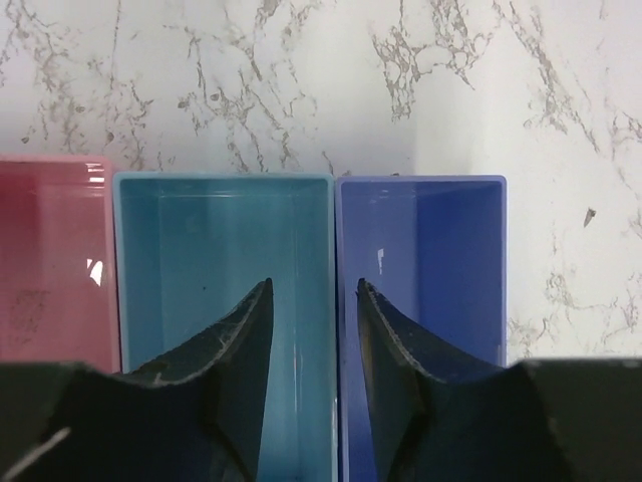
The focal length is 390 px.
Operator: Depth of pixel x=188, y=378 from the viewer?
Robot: about 2.7 in
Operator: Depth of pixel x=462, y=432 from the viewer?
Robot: about 2.0 in
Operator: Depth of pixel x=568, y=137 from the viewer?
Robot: about 9.9 in
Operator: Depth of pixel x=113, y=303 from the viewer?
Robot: about 7.4 in
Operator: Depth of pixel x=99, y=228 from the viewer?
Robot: about 7.5 in
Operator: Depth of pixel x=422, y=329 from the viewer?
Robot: about 4.0 in
